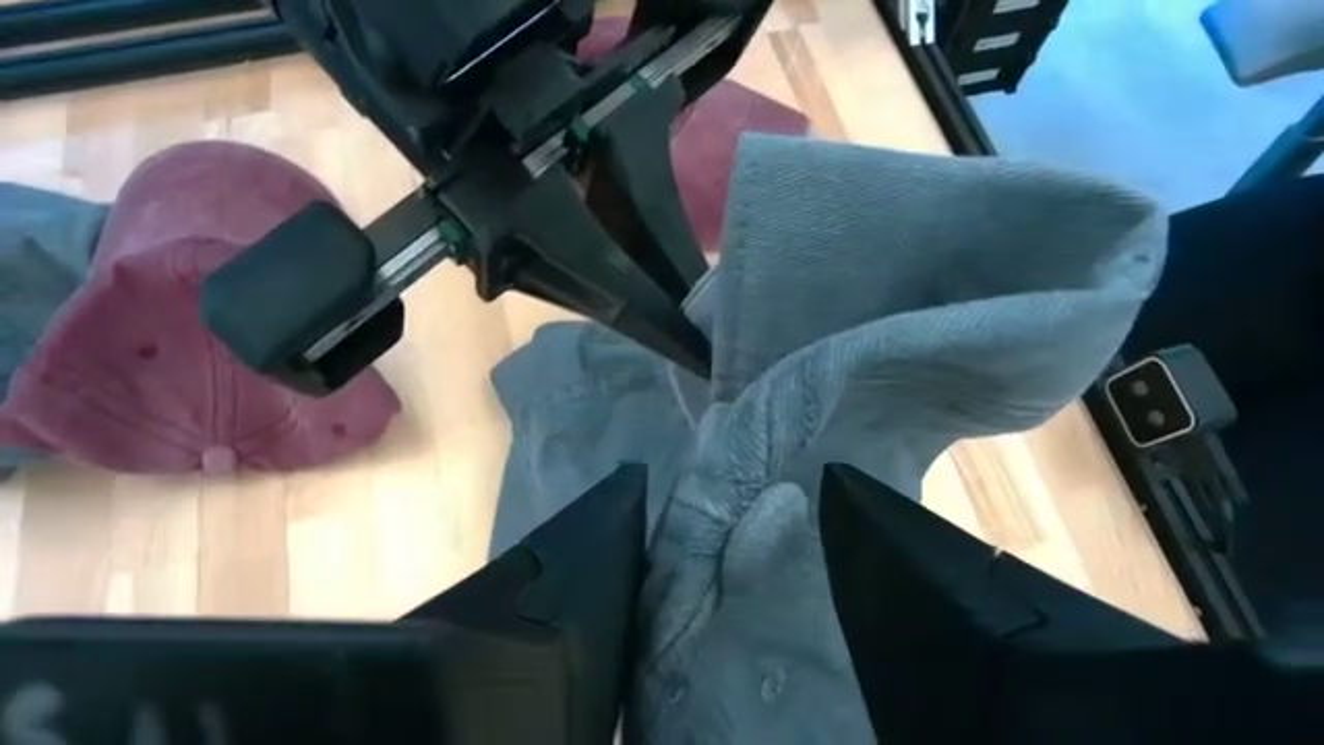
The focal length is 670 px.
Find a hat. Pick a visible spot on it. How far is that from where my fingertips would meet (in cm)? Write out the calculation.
Where the fingertips would meet: pixel (730, 495), depth ≈ 11.0 cm
Hat: pixel (135, 396), depth ≈ 34.2 cm
Ahead = object depth − fingertip depth = 34.2 − 11.0 = 23.2 cm
Right of the fingertips ≈ -28.5 cm
Down from the fingertips ≈ -1.0 cm
Straight-line distance = √(ahead² + right² + down²) = √(23.2² + (-28.5)² + (-1.0)²) = 36.8 cm
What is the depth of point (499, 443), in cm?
38.7
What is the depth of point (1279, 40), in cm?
60.4
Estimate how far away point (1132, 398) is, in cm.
35.9
